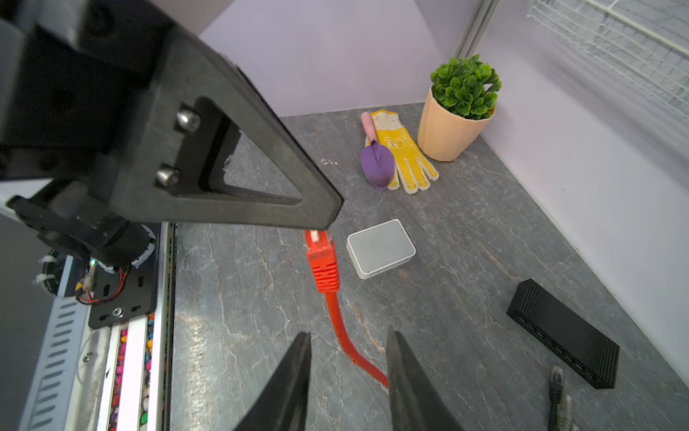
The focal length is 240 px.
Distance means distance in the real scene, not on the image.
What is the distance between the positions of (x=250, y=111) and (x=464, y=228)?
47.0cm

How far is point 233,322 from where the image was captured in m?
0.336

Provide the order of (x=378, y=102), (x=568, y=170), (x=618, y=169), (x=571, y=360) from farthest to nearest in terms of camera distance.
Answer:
(x=378, y=102)
(x=568, y=170)
(x=618, y=169)
(x=571, y=360)

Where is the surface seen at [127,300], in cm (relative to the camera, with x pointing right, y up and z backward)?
(-30.0, -11.8, -32.8)

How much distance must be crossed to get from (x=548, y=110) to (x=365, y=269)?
499mm

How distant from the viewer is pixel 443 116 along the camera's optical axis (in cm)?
47.1

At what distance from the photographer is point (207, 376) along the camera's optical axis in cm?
30.2

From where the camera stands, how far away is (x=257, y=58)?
512 millimetres

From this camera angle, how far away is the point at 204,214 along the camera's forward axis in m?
0.095

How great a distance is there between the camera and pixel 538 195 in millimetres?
542

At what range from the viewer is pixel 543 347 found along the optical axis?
0.370 meters

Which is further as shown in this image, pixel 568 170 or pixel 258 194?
pixel 568 170

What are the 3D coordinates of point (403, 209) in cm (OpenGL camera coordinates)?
(11.0, -0.4, -48.0)

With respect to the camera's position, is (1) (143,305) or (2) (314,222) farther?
(1) (143,305)

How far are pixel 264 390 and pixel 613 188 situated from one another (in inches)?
24.52

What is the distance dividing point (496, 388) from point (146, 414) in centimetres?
44.2

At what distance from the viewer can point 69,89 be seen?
6.9cm

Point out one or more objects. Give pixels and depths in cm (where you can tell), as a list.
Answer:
- yellow glove (404,156): 54.9 cm
- purple trowel (376,164): 50.3 cm
- red cable (337,317)
- white flat box (380,248): 40.3 cm
